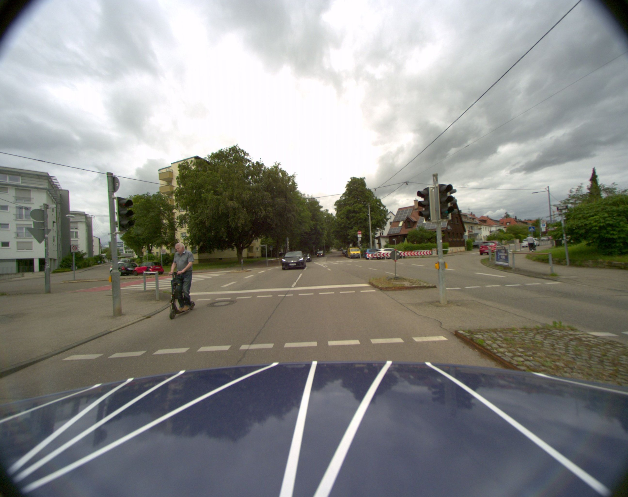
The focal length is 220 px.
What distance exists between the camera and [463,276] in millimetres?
11256

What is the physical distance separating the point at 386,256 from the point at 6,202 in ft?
193

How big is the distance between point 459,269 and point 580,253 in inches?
212

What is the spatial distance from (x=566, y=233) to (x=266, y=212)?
27.2 metres

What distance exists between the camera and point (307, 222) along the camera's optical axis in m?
43.9

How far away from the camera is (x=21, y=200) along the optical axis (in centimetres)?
3571

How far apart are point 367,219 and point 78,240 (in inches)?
3533

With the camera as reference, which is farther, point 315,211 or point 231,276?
point 315,211

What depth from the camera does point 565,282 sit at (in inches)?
324

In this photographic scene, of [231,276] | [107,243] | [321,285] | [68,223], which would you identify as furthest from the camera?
[68,223]

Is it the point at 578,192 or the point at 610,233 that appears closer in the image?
the point at 610,233

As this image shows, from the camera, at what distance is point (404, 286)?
8.73 meters

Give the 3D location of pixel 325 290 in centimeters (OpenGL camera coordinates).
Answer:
(43, -162, -911)

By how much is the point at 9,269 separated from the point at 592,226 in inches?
2559

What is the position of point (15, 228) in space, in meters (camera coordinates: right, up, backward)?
(-47.81, 3.50, -35.17)

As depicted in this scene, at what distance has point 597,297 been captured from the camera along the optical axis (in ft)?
20.8

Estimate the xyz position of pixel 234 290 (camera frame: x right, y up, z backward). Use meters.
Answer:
(-3.62, -1.74, -9.85)

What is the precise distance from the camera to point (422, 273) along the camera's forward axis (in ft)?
43.7

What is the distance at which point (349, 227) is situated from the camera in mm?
49837

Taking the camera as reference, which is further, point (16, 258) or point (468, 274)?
point (16, 258)

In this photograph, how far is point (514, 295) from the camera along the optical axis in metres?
7.07

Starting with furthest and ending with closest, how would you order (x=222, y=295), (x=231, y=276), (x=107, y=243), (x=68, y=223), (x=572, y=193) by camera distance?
1. (x=68, y=223)
2. (x=572, y=193)
3. (x=231, y=276)
4. (x=222, y=295)
5. (x=107, y=243)

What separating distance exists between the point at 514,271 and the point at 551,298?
209 inches
